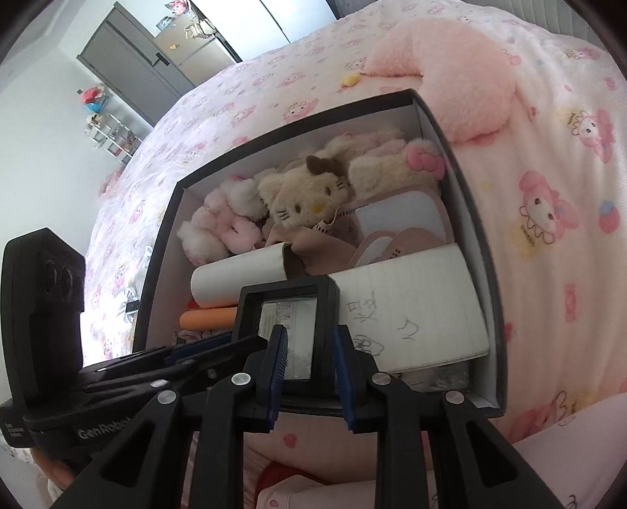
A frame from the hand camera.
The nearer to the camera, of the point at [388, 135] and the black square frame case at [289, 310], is the black square frame case at [289, 310].
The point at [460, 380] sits 12cm from the camera.
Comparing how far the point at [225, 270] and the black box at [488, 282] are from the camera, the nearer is the black box at [488, 282].
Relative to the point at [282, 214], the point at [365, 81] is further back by 19cm.
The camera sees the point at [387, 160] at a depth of 16cm.
